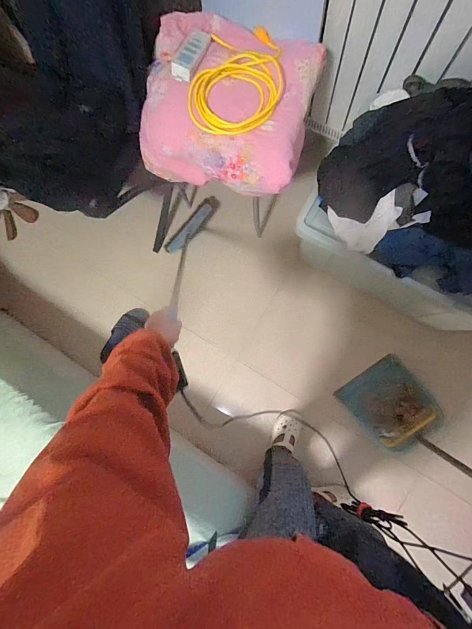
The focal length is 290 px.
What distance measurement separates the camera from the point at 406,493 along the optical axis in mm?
1036

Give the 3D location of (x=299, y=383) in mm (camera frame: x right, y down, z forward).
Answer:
(258, 281, 1163)

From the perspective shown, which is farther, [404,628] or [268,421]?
[268,421]

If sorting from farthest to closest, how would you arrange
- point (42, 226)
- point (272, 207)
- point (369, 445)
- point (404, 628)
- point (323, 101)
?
point (42, 226)
point (272, 207)
point (369, 445)
point (323, 101)
point (404, 628)

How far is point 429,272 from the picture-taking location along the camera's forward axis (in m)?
0.75

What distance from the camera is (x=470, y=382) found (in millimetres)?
1076

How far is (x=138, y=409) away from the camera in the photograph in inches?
13.33

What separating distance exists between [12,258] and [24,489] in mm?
1565

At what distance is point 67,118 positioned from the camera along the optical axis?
0.85 metres

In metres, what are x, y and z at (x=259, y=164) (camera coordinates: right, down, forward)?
(0.060, -0.386, 0.737)

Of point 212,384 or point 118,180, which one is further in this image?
point 212,384

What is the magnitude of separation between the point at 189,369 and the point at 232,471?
1.441 ft

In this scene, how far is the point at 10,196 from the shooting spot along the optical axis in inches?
53.84

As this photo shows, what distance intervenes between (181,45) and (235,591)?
1.08 meters

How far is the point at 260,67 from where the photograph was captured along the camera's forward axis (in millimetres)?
729

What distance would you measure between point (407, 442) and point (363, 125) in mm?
1031

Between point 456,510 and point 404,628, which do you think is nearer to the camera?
point 404,628

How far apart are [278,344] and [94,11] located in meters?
1.17

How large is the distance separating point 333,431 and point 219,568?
98.9cm

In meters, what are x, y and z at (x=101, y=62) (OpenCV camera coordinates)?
(-0.388, -0.726, 0.824)

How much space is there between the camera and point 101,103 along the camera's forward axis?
2.829ft

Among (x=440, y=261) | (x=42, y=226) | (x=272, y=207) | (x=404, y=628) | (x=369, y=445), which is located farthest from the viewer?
(x=42, y=226)

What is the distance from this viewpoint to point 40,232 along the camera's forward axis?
141.6 cm
